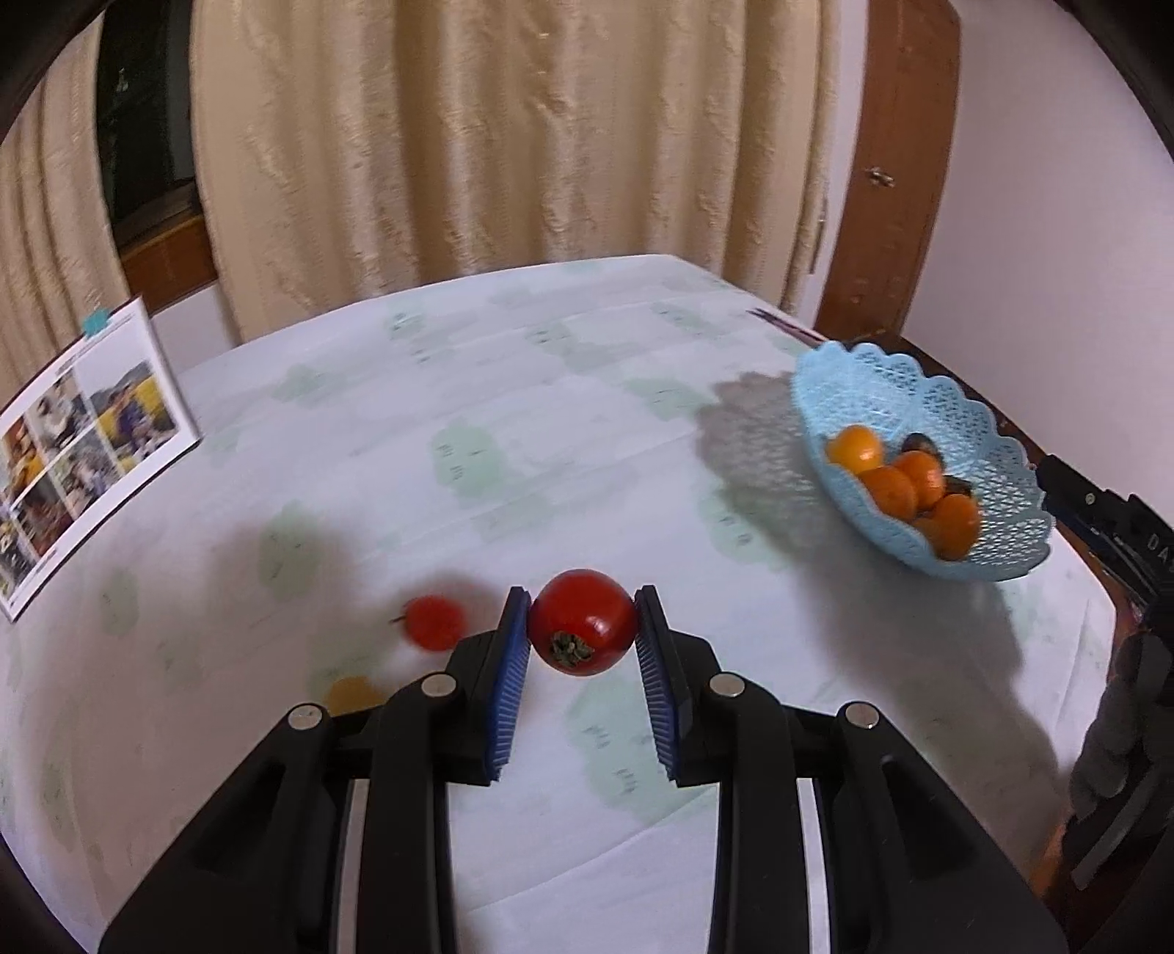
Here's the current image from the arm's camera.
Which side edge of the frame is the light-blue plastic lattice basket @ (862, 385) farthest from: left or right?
left
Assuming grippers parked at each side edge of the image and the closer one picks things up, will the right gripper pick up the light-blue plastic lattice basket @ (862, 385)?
yes
